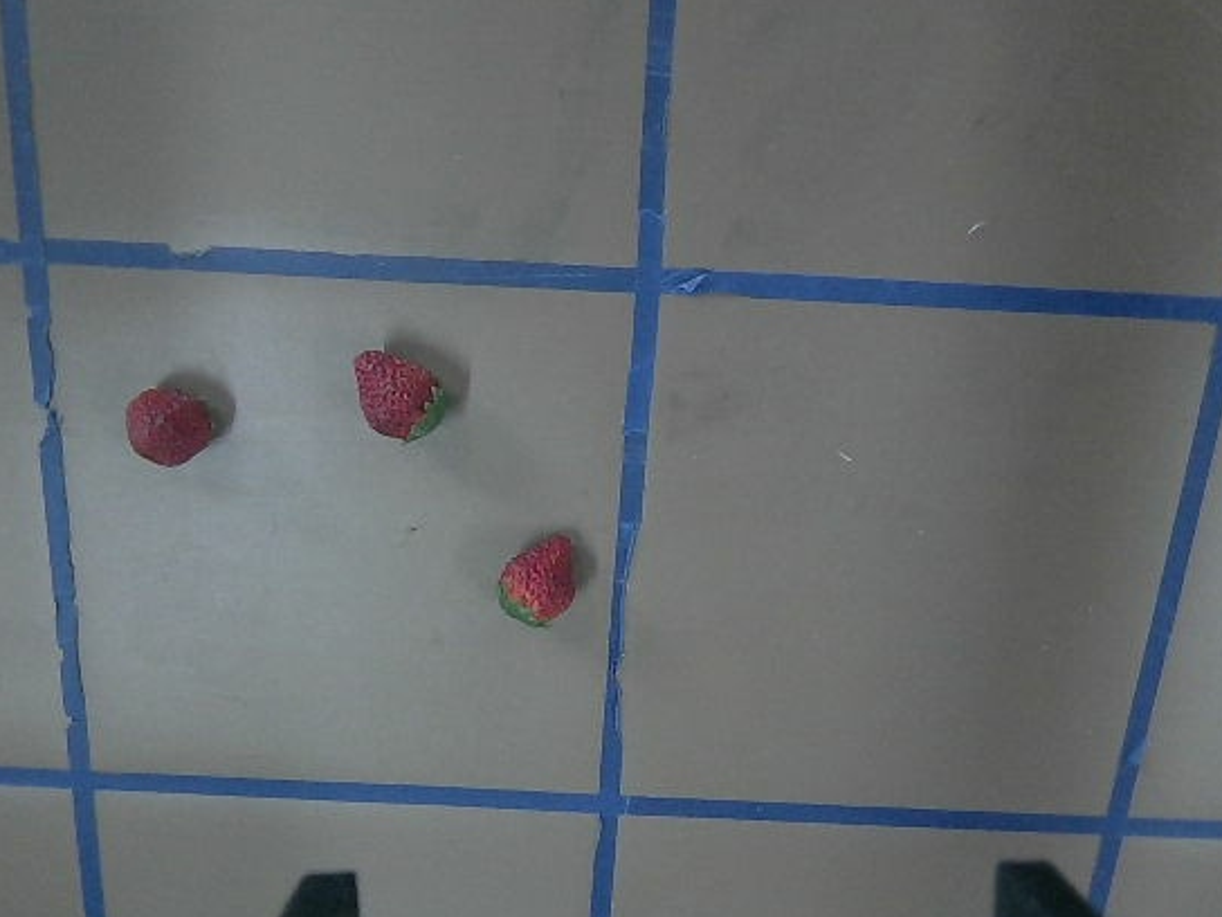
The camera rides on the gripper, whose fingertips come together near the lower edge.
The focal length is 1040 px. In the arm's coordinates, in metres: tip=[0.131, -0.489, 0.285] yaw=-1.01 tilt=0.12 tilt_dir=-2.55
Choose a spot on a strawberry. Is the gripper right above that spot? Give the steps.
Strawberry: pixel (400, 398)
Spot straight below the gripper: (623, 499)
Gap right in the image: about -0.084 m
Gap up in the image: about 0.048 m
Image right, in the arm's axes = (cos(yaw), sin(yaw)) = (cos(-1.01), sin(-1.01)) = (0.532, -0.847)
Image up, in the arm's axes = (-sin(yaw), cos(yaw)) = (0.847, 0.532)
Move = gap right * image right + gap up * image up = -0.084 * (0.532, -0.847) + 0.048 * (0.847, 0.532) = (-0.004, 0.097) m
Target = tip + move = (0.131, -0.489) + (-0.004, 0.097) = (0.127, -0.392) m
Length of the move = sqrt((-0.004)^2 + 0.097^2) = 0.097 m
Lined up (within 0.02 m)? 0.097 >= 0.02, so no
